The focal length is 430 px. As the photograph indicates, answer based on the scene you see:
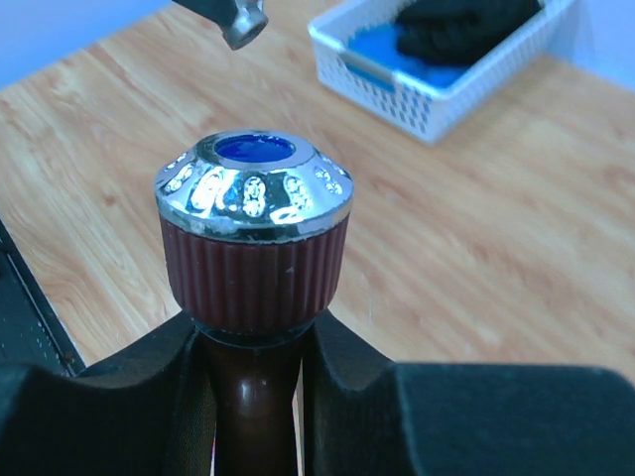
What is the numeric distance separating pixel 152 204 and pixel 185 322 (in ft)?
1.409

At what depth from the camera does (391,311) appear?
1.350ft

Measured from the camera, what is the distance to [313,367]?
0.077 meters

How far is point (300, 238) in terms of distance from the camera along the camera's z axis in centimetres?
7.3

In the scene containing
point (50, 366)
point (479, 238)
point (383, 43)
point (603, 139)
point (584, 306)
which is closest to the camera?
point (50, 366)

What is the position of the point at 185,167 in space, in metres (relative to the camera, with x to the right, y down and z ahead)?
(-0.025, -0.013, 0.078)

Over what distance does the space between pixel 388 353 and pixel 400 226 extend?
0.462 ft

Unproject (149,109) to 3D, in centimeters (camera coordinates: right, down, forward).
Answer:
(-24.2, -18.4, 59.0)

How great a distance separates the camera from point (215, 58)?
0.653m

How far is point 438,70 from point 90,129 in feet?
1.561

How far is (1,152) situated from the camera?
55.0 cm

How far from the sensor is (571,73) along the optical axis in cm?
60.0

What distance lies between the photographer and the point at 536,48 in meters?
0.588

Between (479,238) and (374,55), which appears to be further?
(374,55)

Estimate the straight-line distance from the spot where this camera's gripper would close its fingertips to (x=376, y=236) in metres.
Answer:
0.323

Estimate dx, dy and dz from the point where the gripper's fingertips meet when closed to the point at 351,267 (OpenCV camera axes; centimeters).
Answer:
(5.3, 1.1, 29.2)

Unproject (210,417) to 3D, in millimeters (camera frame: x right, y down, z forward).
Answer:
(-27, 45, 104)

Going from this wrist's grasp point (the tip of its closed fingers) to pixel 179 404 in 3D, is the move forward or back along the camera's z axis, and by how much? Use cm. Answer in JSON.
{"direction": "back", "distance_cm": 7.7}

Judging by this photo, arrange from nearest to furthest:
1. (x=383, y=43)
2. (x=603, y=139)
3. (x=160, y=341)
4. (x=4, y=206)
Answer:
1. (x=160, y=341)
2. (x=4, y=206)
3. (x=603, y=139)
4. (x=383, y=43)

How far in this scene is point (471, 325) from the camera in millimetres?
403

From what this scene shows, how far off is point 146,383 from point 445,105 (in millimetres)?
475

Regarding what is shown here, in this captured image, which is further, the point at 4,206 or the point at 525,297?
the point at 4,206

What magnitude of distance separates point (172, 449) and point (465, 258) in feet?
1.355

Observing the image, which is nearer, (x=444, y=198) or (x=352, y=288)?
(x=352, y=288)

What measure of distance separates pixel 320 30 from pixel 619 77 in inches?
15.72

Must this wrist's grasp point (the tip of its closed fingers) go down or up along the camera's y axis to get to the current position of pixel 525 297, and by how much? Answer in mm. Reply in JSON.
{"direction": "down", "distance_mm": 37}

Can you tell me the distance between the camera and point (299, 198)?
7.3 cm
